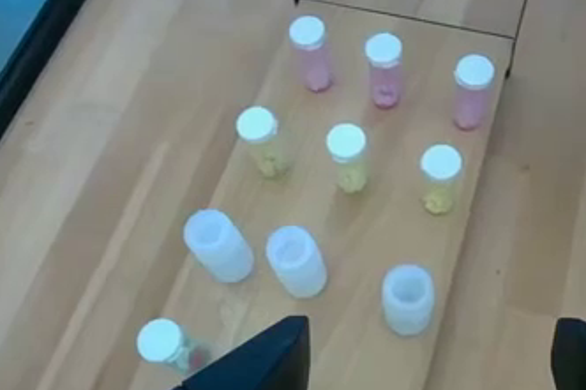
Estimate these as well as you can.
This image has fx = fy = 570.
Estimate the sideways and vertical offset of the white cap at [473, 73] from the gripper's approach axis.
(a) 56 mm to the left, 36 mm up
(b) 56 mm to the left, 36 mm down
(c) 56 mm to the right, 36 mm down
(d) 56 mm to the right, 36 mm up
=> d
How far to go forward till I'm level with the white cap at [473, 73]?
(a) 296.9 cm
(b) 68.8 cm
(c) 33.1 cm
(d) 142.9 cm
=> c
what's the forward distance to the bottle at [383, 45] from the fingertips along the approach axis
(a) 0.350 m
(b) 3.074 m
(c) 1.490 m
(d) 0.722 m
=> a
